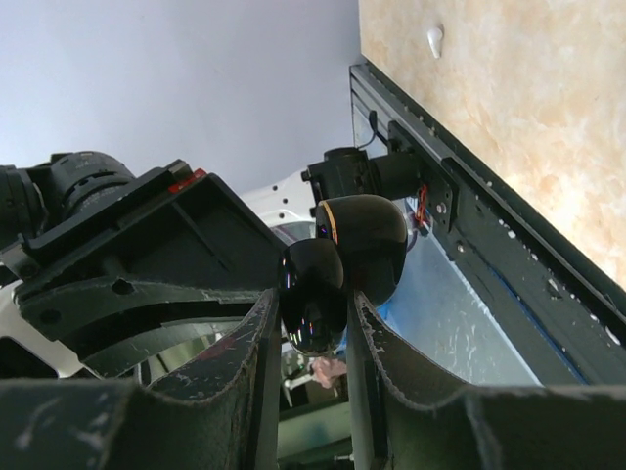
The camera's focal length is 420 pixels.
depth gap point x=251, y=174 vs point x=5, y=39 (metres) = 0.229
real distance point x=591, y=227 to point x=251, y=174 (metres) = 0.672
less depth (point x=591, y=227 vs point x=251, y=144) = point x=591, y=227
deeper of point x=243, y=342 and point x=312, y=246 = point x=312, y=246
